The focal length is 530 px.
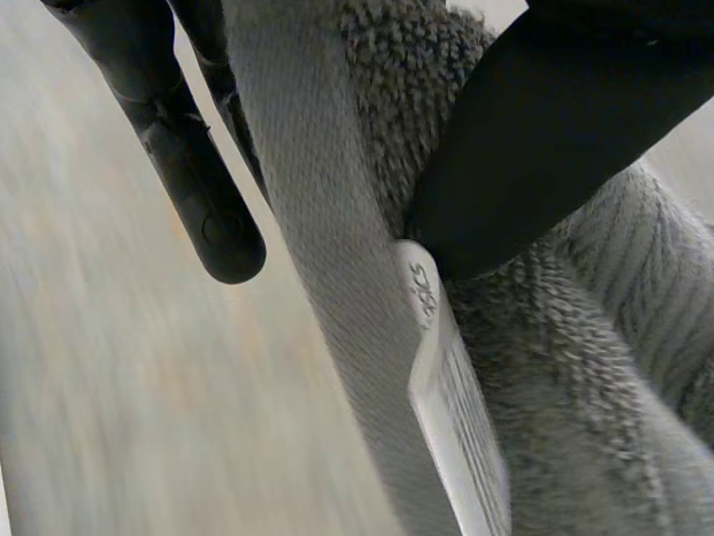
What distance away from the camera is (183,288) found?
592 millimetres

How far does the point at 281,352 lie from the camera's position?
1.917ft

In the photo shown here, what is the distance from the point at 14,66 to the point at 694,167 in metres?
0.840

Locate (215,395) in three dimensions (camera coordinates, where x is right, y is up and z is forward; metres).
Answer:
(-0.151, -0.137, 0.572)

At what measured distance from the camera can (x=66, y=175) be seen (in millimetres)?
607

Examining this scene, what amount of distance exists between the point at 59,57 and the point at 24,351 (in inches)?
13.44

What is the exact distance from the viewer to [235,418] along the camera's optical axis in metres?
0.568

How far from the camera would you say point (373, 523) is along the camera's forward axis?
0.553 m

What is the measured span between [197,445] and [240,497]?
0.071 metres

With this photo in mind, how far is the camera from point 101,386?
0.568 m

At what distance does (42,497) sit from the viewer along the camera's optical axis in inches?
21.45

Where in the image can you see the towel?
[584, 382]

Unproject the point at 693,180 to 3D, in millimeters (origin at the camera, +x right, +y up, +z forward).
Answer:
(431, 112, 650)

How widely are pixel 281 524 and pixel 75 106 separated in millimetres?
521

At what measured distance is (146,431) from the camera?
56.1 cm
